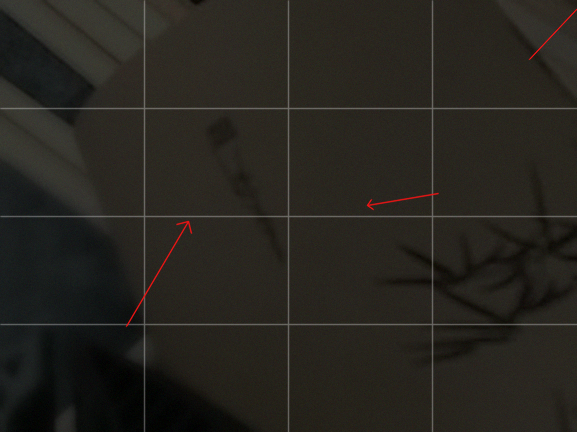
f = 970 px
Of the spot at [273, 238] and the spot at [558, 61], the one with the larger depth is the spot at [558, 61].
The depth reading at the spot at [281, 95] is 118 mm.
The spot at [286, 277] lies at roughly 115 mm from the camera.
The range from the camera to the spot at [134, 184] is 126 mm.
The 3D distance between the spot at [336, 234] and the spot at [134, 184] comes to 29 mm.
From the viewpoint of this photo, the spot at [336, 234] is 114 mm away.
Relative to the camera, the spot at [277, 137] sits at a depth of 117 mm.
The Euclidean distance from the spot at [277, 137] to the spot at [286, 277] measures 17 mm.
